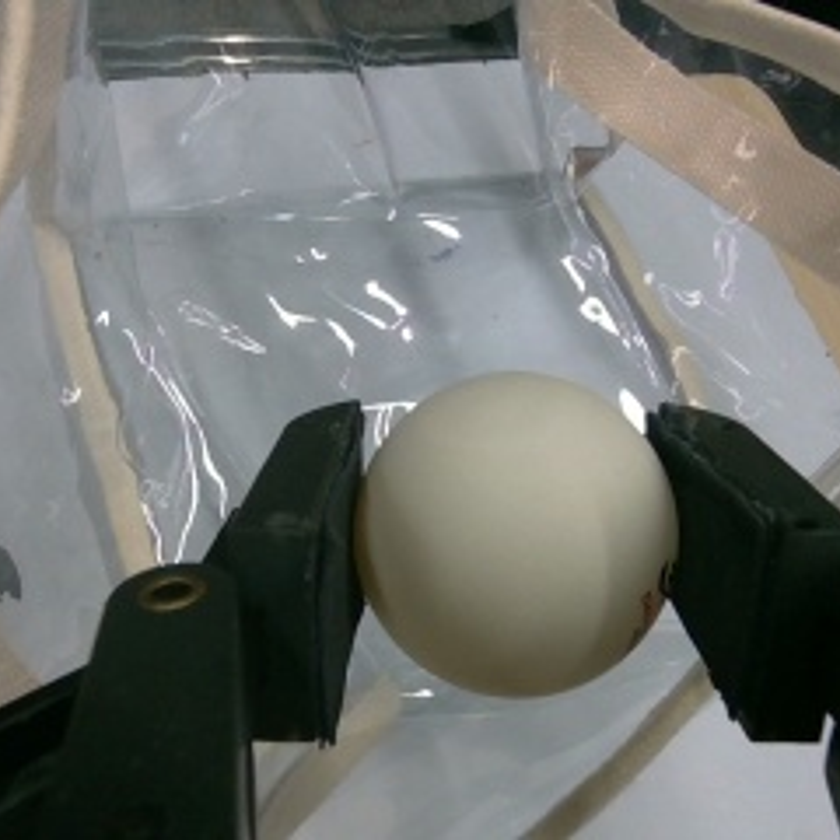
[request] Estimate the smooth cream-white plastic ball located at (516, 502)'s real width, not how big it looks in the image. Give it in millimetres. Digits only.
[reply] 36
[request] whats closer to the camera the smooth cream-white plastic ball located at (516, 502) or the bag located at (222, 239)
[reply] smooth cream-white plastic ball
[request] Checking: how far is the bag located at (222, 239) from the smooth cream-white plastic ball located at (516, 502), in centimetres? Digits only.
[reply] 25.9
